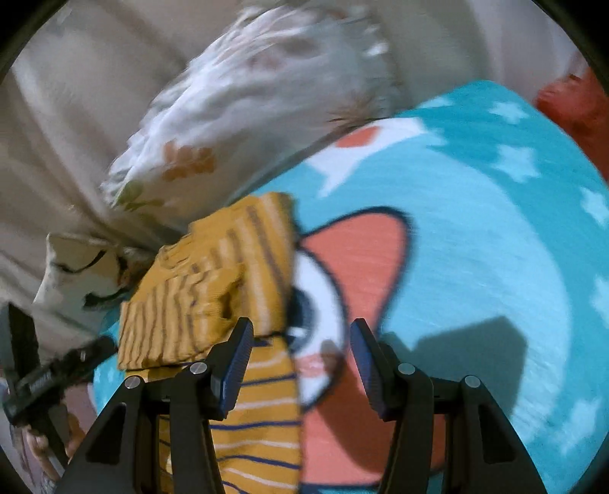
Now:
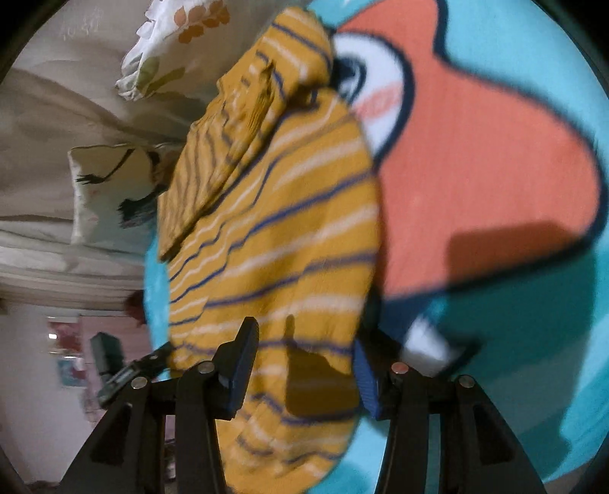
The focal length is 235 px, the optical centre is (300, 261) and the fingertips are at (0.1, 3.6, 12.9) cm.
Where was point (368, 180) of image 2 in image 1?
[296, 428]
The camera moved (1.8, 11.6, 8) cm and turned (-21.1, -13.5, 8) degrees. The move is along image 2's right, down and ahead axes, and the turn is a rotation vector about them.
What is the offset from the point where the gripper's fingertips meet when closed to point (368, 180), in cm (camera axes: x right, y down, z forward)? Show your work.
Match in image 1: (296, 428)
Lens distortion: too large to triangulate
Estimated depth ~ 11.7 cm
Right of the camera ~ 3.7 cm
Down from the camera ~ -4.4 cm
Offset = (right, down, depth) - fingertips = (3.7, -4.4, 11.7) - (0.1, 3.6, 12.9) = (3.6, -8.0, -1.2) cm
If I closed now, would that point be between the fingertips? no
